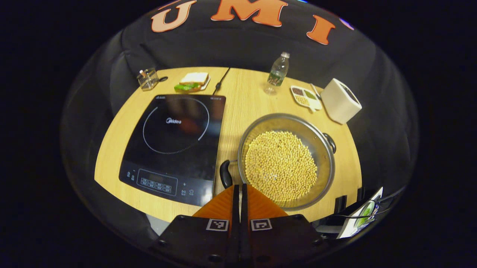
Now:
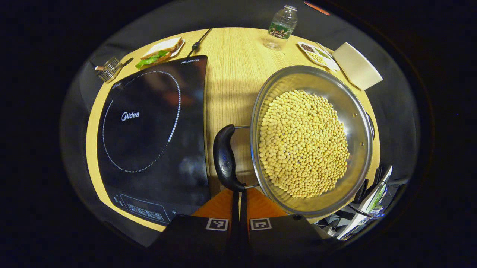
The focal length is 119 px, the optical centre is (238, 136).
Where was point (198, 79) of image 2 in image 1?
[219, 114]
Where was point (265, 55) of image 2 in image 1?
[263, 99]
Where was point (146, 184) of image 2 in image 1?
[173, 162]
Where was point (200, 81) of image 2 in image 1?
[220, 116]
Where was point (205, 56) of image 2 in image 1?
[225, 97]
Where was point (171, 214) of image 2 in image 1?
[182, 186]
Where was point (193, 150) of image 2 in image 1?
[212, 146]
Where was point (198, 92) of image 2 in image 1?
[219, 118]
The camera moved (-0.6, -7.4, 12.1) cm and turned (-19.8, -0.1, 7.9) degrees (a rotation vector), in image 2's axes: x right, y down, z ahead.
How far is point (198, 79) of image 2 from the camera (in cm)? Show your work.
In image 1: (219, 114)
Lens distortion: too large to triangulate
Depth ≈ 15.3 cm
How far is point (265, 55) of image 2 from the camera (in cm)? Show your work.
In image 1: (263, 99)
Lens distortion: too large to triangulate
Depth ≈ 23.0 cm
